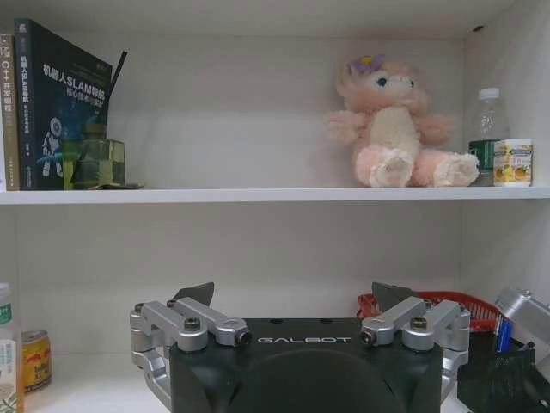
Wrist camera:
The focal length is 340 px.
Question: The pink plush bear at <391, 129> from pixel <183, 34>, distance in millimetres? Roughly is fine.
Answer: 459

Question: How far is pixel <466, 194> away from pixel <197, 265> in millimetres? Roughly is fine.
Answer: 524

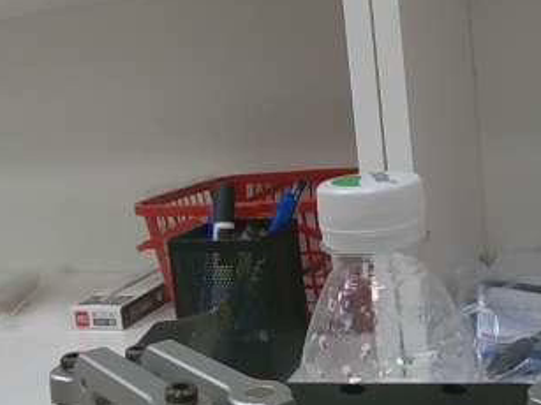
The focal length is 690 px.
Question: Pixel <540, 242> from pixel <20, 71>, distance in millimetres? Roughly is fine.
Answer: 658

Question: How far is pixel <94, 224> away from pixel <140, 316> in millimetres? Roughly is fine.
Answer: 243

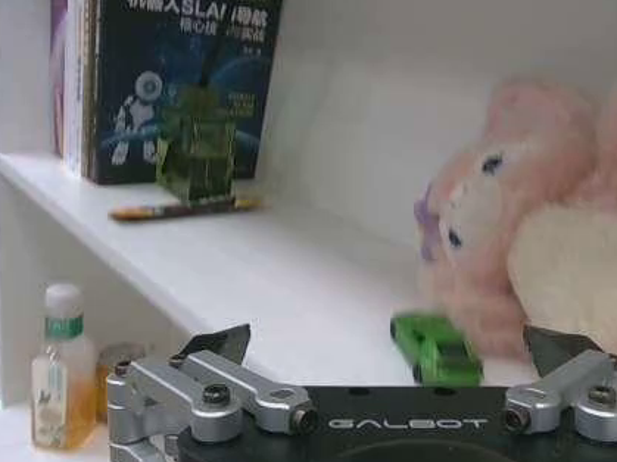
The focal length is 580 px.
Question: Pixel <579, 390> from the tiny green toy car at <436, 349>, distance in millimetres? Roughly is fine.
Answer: 191

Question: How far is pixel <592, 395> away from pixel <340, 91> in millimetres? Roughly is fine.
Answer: 498

